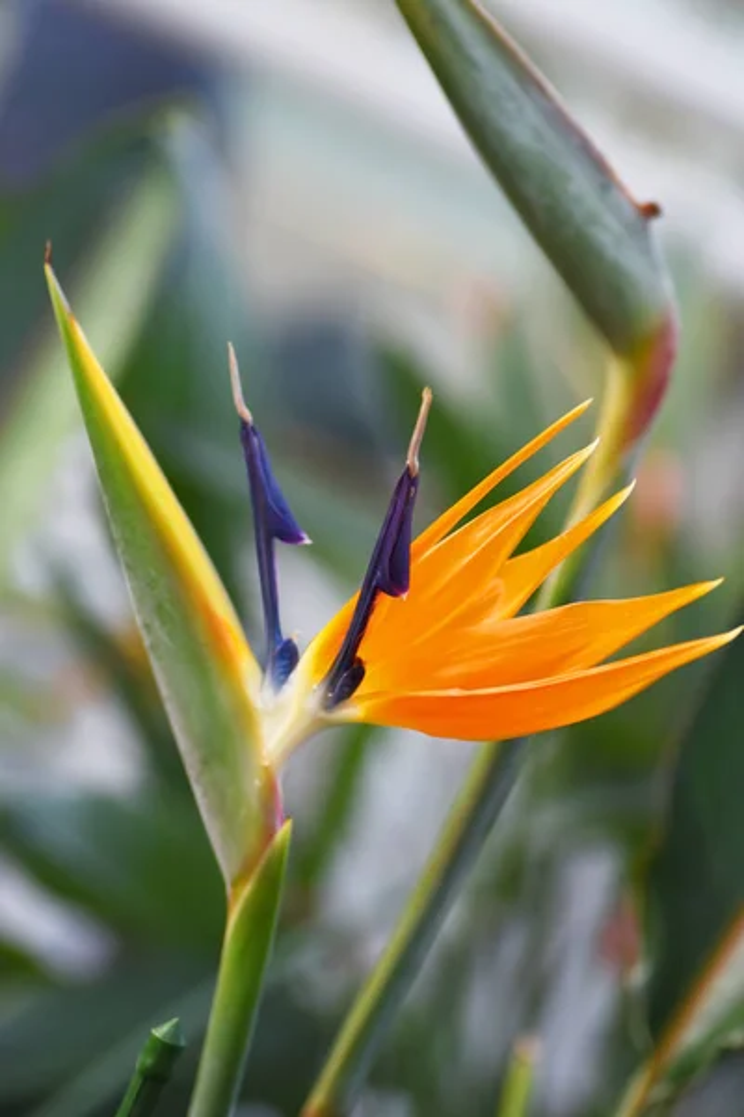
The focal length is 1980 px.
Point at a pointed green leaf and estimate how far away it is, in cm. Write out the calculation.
Pixel: (181, 620)
Endpoints: (47, 269), (259, 849)
Apparent size = sqrt((259 - 47)**2 + (849 - 269)**2) = 618 px
Actual size ~ 17.1 cm
Distance = focal length * actual size / apparent size = 1980 * 17.1 / 618 = 54.8 cm
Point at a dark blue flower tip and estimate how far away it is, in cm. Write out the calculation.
Pixel: (380, 568)
Endpoints: (332, 706), (428, 390)
Apparent size = sqrt((428 - 332)**2 + (706 - 390)**2) = 330 px
Actual size ~ 8.9 cm
Distance = focal length * actual size / apparent size = 1980 * 8.9 / 330 = 53.4 cm
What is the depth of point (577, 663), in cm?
52.7
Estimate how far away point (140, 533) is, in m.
0.540
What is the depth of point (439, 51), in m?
0.566
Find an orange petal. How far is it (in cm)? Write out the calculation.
Pixel: (529, 697)
Endpoints: (339, 712), (741, 630)
Apparent size = sqrt((741 - 339)**2 + (712 - 630)**2) = 410 px
Actual size ~ 10.8 cm
Distance = focal length * actual size / apparent size = 1980 * 10.8 / 410 = 52.2 cm
